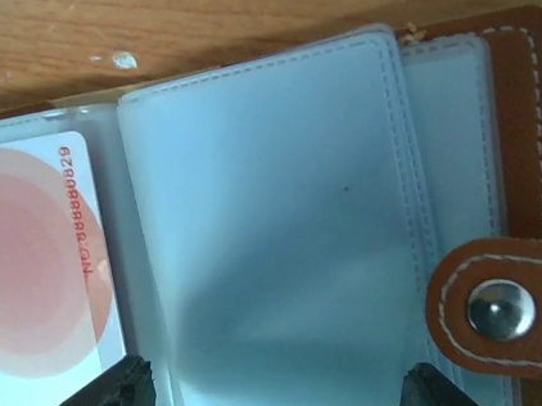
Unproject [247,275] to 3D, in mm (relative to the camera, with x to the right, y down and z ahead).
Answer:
(-5, 14, 96)

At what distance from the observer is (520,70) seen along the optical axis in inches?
3.24

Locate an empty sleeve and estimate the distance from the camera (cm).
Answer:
[276,239], 9.3 cm

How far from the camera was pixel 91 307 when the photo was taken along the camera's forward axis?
108 millimetres

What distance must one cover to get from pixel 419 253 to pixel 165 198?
0.05 m

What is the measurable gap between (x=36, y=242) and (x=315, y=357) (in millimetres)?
66

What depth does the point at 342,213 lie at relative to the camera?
0.09 metres

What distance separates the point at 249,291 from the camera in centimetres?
9.6

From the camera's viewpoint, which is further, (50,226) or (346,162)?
(50,226)

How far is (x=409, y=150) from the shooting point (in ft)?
0.28

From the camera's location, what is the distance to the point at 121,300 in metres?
0.11

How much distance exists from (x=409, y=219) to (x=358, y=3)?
0.04 metres

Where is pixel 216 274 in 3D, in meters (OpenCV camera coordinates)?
(-0.011, 0.014, 0.098)

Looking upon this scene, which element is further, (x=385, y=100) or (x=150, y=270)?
(x=150, y=270)

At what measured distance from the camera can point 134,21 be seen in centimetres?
11.1

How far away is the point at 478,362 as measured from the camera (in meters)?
0.07

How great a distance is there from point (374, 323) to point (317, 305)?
0.42 inches
